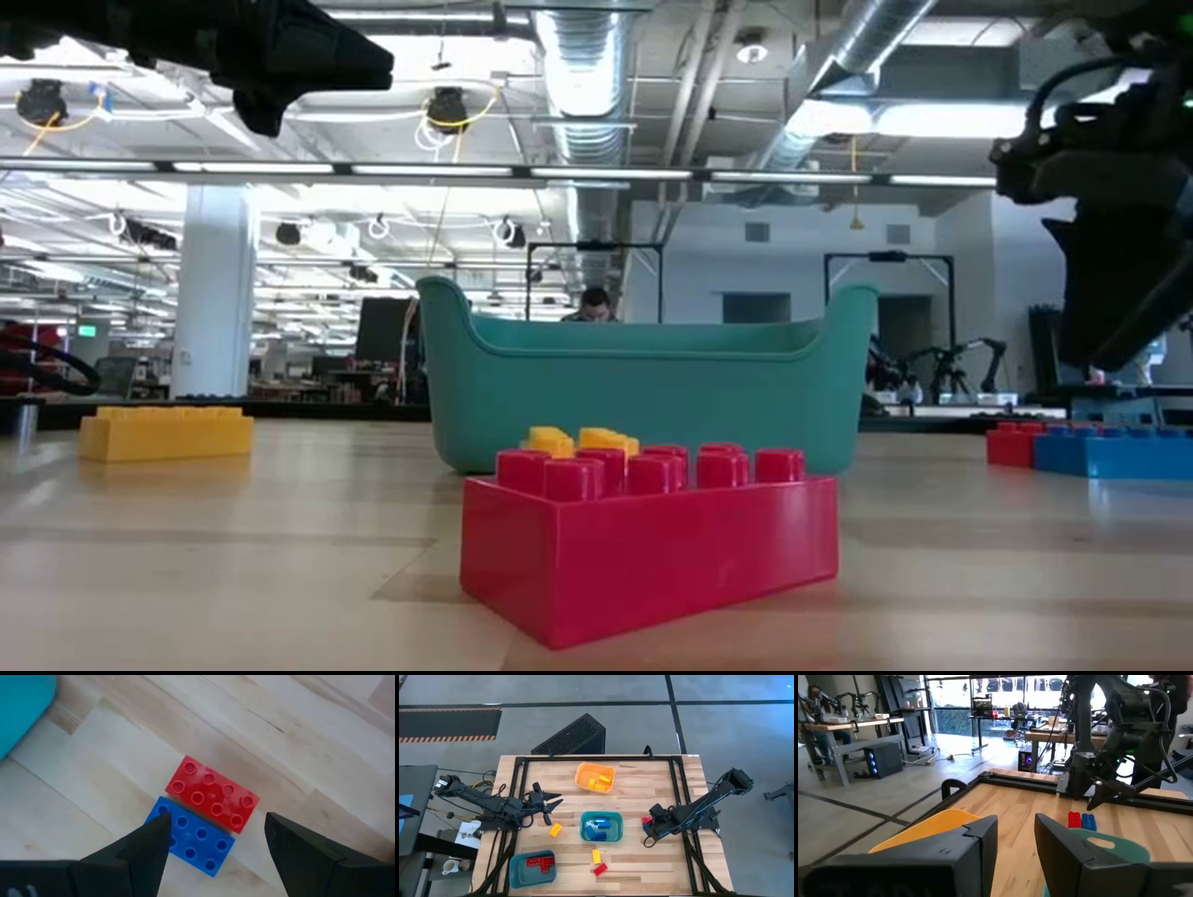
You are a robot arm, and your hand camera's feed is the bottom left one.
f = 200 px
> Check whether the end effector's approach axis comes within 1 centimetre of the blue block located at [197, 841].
No
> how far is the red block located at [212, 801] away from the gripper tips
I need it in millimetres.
35 millimetres
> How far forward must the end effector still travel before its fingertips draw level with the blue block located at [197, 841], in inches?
0.9 inches
